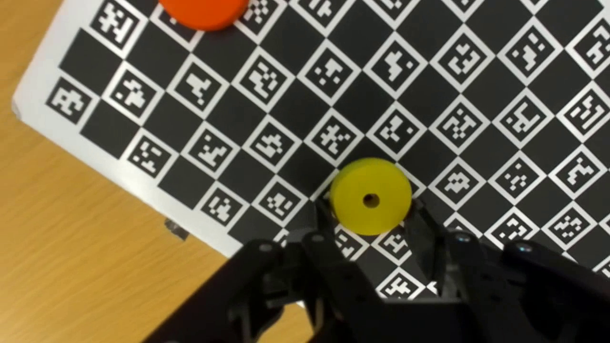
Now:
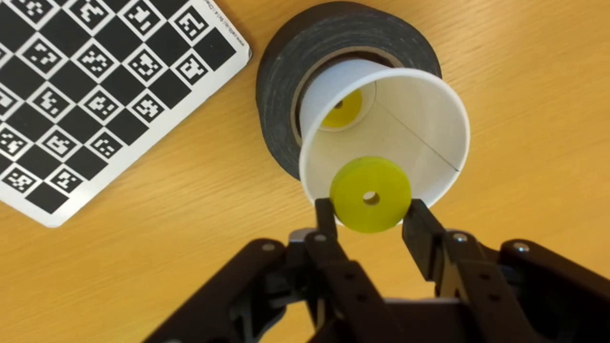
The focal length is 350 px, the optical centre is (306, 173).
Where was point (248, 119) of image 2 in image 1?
out of view
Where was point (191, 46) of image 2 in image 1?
out of view
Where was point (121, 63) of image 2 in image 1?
[599, 223]
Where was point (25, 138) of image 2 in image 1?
hidden
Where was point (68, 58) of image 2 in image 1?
[539, 228]
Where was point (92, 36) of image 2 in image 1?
[574, 199]
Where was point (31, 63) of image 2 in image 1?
[498, 240]
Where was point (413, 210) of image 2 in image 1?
on the gripper
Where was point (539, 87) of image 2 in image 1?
out of view
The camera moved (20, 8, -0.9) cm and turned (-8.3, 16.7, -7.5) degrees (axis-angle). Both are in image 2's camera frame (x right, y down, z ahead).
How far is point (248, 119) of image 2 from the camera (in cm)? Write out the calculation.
Match in image 1: out of view, so can't triangulate
Depth by eye ≈ 26.4 cm
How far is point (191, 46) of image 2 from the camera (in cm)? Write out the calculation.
Match in image 1: out of view, so can't triangulate
Depth by eye ≈ 22.2 cm
